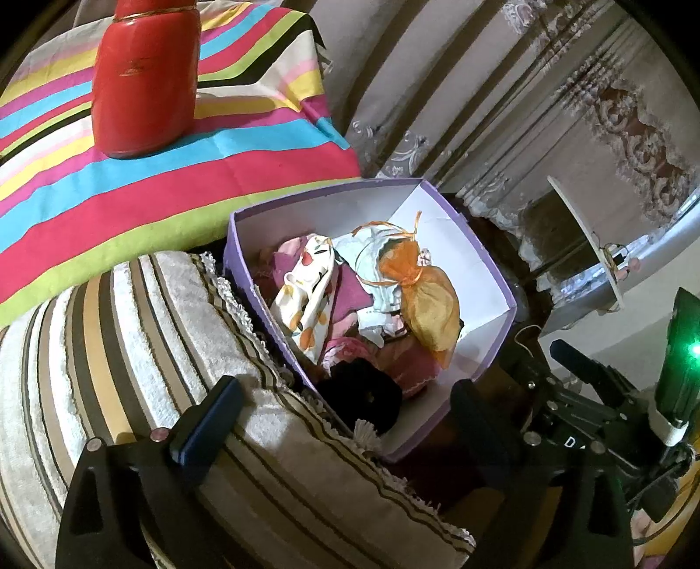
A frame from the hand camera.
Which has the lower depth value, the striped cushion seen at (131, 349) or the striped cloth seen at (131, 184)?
The striped cushion is closer.
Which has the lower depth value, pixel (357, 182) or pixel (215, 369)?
Pixel (215, 369) is closer.
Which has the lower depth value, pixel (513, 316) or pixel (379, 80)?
Pixel (513, 316) is closer.
